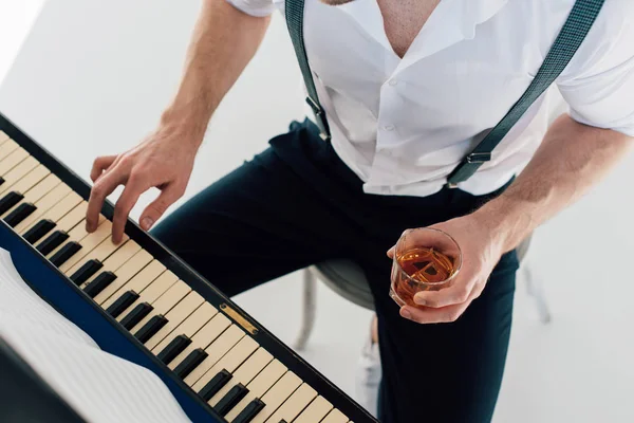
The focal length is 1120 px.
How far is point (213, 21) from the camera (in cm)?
196.0
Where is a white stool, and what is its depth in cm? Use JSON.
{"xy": [362, 295], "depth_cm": 193.0}
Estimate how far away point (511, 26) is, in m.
1.624
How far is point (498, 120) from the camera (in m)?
1.768
